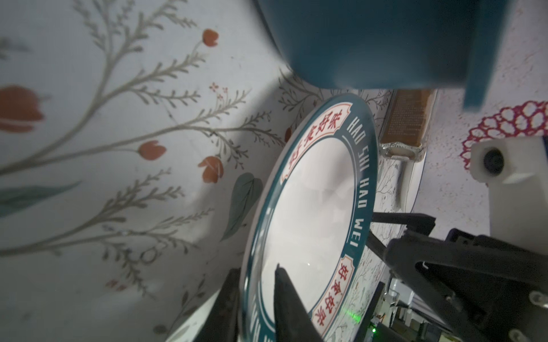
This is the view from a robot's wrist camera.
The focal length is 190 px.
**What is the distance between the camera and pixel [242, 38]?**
8.1cm

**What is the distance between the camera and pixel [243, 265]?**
7.5cm

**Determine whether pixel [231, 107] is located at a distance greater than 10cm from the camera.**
No

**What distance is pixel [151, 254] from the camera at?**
7.1cm

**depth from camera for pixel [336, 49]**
6.5cm

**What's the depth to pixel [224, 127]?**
8.3cm

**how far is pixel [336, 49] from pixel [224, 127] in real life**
5.0cm

